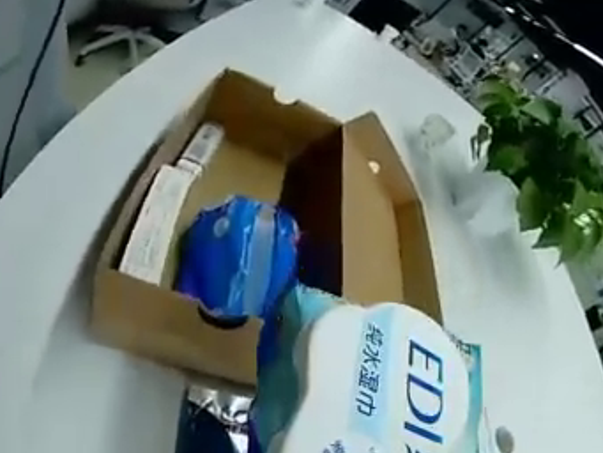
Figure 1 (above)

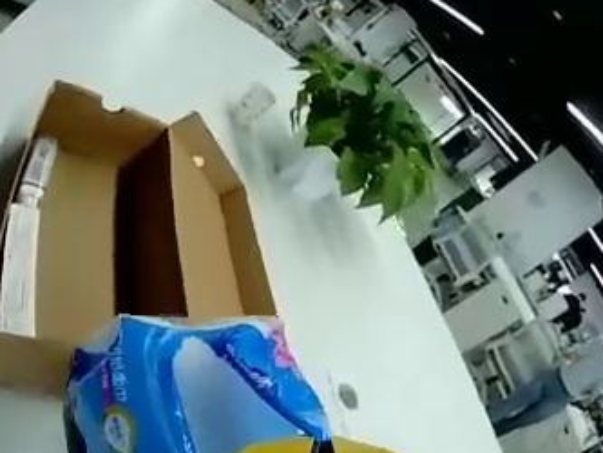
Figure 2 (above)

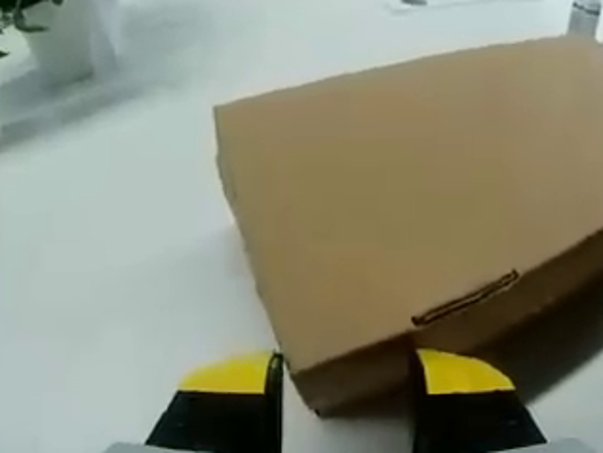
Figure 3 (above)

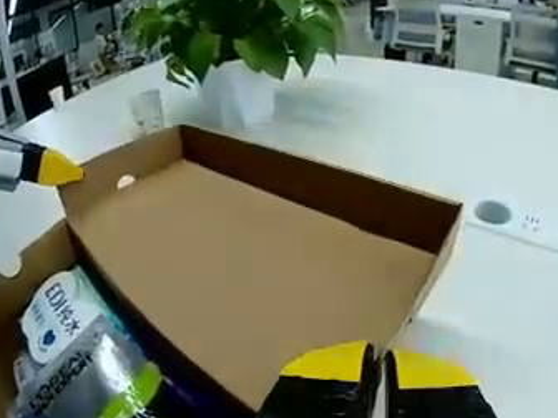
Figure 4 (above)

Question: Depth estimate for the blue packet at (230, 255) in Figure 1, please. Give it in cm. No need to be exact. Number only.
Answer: 26

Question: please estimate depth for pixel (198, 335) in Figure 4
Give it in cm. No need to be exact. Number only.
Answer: 17

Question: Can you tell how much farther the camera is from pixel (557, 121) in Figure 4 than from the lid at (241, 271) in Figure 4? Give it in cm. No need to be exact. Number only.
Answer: 26

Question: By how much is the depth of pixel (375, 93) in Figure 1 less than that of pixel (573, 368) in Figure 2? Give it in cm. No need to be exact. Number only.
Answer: 115

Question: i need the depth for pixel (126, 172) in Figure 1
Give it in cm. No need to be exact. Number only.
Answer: 34

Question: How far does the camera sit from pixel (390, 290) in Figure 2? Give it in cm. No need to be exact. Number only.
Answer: 85

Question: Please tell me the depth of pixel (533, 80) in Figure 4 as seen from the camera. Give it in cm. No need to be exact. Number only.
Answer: 226

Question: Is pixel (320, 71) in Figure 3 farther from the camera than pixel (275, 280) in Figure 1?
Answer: Yes.

